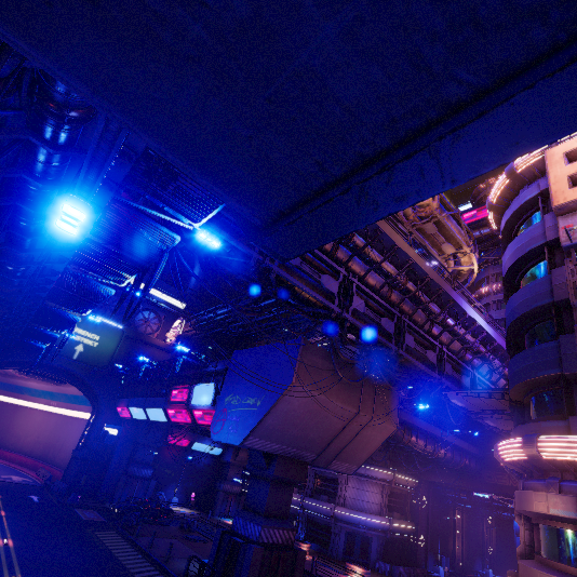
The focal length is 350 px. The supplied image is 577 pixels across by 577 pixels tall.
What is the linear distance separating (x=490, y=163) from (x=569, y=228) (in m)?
15.9

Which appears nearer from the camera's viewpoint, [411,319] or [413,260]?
[413,260]

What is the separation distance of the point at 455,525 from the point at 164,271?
186ft

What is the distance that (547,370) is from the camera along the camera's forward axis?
494 inches

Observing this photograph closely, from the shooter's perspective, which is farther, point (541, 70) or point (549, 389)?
point (549, 389)

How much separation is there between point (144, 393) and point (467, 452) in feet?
113

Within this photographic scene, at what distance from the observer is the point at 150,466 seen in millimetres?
40153

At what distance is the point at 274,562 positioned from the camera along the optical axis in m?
18.3

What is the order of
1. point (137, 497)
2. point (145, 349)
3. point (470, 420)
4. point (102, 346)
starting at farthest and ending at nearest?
1. point (145, 349)
2. point (102, 346)
3. point (470, 420)
4. point (137, 497)

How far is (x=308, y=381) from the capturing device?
19.1 metres

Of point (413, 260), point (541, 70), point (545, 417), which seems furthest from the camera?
point (413, 260)

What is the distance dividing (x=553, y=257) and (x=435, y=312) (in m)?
8.13

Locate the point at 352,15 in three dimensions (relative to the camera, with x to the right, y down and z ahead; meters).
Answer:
(0.13, -0.52, 0.70)

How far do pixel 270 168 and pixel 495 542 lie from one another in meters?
65.0

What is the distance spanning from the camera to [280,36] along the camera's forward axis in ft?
2.49

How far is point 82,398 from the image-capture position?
4743 cm

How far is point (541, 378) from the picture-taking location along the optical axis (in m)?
12.8

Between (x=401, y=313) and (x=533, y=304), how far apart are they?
24.1 ft

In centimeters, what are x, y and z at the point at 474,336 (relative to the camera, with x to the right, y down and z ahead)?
(1416, 369, 2538)

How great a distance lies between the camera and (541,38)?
0.65m

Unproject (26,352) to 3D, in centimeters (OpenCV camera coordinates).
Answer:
(-2755, 692, 3745)

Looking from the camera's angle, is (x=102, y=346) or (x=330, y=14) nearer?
(x=330, y=14)

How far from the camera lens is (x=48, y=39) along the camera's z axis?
2.95 feet
